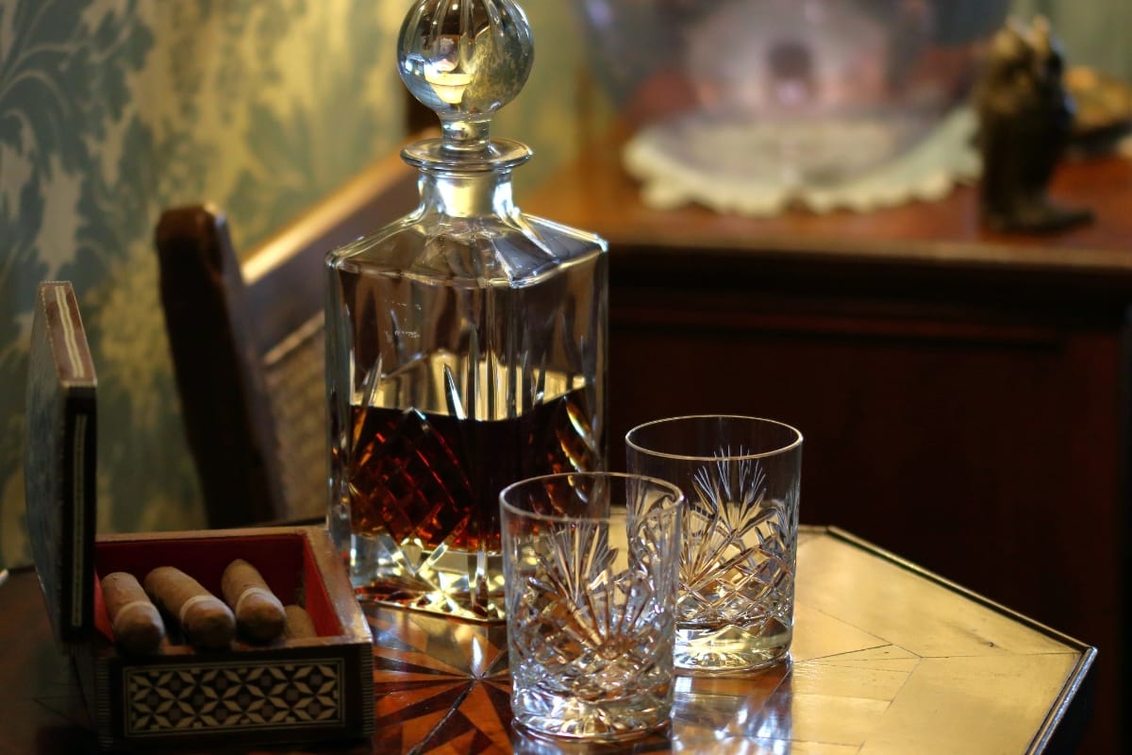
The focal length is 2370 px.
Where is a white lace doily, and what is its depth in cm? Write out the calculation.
Pixel: (777, 185)
Endpoints: (624, 168), (978, 160)
Size in the image = √((978 − 624)² + (168 − 160)²) = 354 px
True size ≈ 28.5 cm
Depth = focal length × true size ÷ size in the image = 2370 × 28.5 ÷ 354 = 190.8 cm
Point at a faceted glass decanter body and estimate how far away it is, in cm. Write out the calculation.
Pixel: (458, 385)
Endpoints: (411, 606), (503, 171)
Size in the image = √((503 − 411)² + (606 − 171)²) = 445 px
True size ≈ 21.6 cm
Depth = focal length × true size ÷ size in the image = 2370 × 21.6 ÷ 445 = 115.0 cm
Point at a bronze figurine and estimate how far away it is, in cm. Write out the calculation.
Pixel: (1024, 130)
Endpoints: (1018, 24), (1024, 230)
Size in the image = √((1024 − 1018)² + (230 − 24)²) = 206 px
True size ≈ 15.5 cm
Depth = focal length × true size ÷ size in the image = 2370 × 15.5 ÷ 206 = 178.3 cm
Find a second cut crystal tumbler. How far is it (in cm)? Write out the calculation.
Pixel: (592, 602)
Endpoints: (592, 473), (592, 738)
Size in the image = 738 − 473 = 265 px
True size ≈ 11.4 cm
Depth = focal length × true size ÷ size in the image = 2370 × 11.4 ÷ 265 = 102.0 cm
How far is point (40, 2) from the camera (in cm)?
134.3
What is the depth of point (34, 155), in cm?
135.0
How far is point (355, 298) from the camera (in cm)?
115.3
